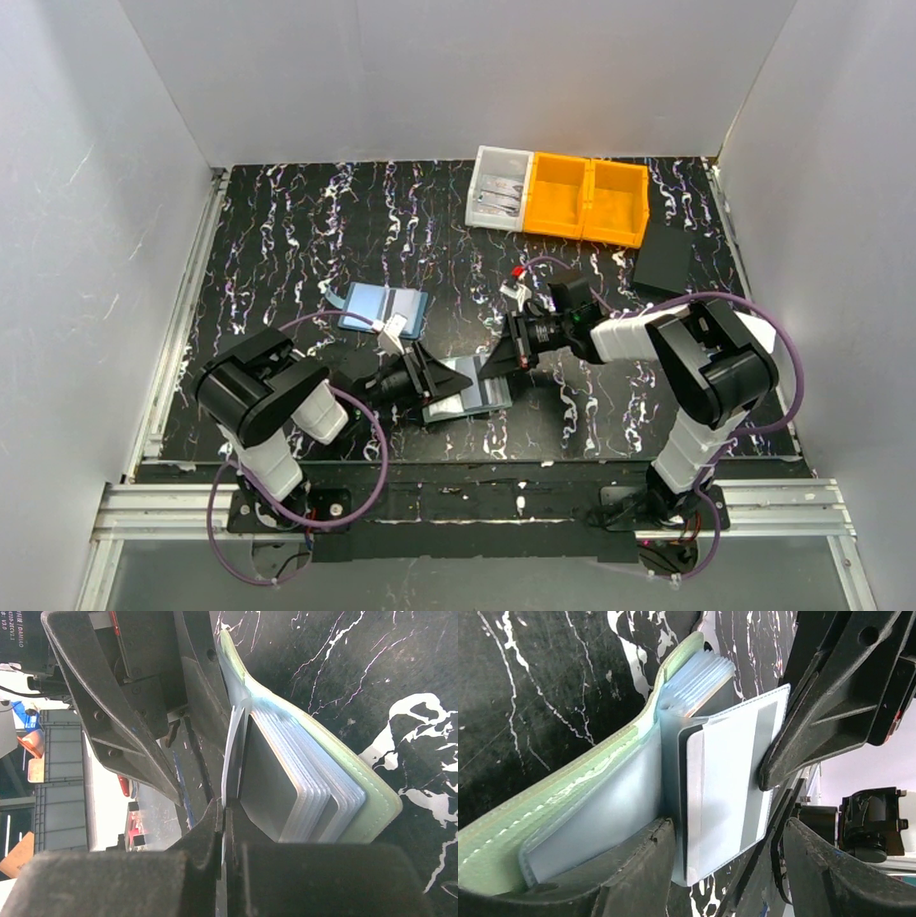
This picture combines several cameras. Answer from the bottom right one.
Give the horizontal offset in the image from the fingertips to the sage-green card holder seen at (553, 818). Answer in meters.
Left 0.046 meters.

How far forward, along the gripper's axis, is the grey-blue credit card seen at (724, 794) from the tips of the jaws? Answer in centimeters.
Approx. 0.7 centimeters.

